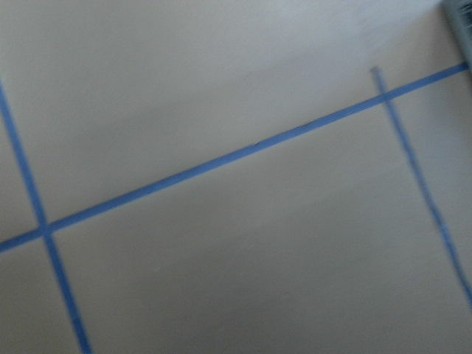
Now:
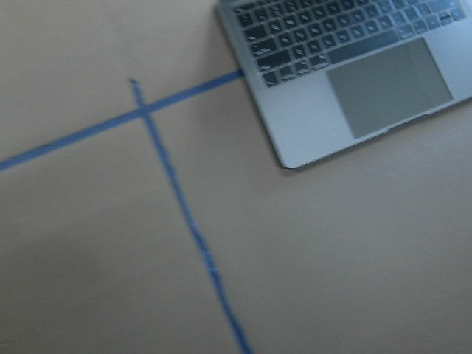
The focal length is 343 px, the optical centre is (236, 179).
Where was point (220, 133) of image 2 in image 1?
[449, 120]
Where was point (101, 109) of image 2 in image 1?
[347, 94]
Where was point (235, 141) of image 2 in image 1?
[463, 128]
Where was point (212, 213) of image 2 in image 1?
[445, 191]
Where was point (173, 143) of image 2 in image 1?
[410, 127]
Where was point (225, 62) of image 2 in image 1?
[450, 56]
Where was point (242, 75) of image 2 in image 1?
[466, 67]
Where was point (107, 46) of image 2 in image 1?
[349, 37]
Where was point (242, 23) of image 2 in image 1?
[467, 22]
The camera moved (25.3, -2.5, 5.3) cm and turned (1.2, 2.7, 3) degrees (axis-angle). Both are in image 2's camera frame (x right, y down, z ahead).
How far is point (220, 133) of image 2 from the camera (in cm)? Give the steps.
Match in image 1: (449, 120)
Lens distortion: small
Corrected for the turn = (449, 120) rotated by (-1.2, -2.7, -3) degrees = (423, 119)
Parallax in x = 423 - 220 = 203 px
Pixels from centre = 423 - 236 = 187 px
Depth = (focal length * move right - pixels from centre * move ahead) / parallax = (343 * 25.3 - 187 * 5.3) / 203 = (8677.9 - 991.1) / 203 = 7686.8 / 203 = 37.9 cm
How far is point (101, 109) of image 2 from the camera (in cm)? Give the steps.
Match in image 1: (347, 94)
Lens distortion: small
Corrected for the turn = (347, 94) rotated by (-1.2, -2.7, -3) degrees = (325, 98)
Parallax in x = 325 - 101 = 224 px
Pixels from centre = 325 - 236 = 89 px
Depth = (focal length * move right - pixels from centre * move ahead) / parallax = (343 * 25.3 - 89 * 5.3) / 224 = (8677.9 - 471.7) / 224 = 8206.2 / 224 = 36.6 cm
